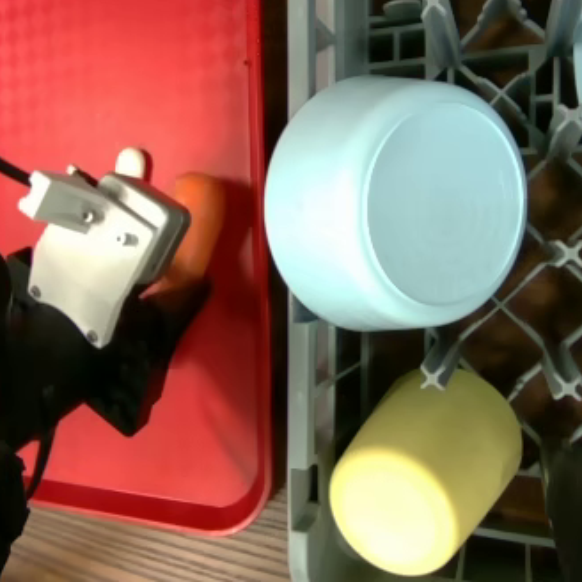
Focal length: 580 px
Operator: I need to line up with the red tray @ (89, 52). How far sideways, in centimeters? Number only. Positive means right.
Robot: -14.2
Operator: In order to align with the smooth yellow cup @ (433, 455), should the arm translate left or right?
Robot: right
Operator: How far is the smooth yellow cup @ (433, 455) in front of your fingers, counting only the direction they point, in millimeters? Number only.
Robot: 108
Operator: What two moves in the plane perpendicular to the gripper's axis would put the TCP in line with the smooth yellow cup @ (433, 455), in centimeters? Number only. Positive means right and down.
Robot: 6.1, 9.8
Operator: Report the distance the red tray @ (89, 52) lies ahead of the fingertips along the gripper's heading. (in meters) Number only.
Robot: 0.364
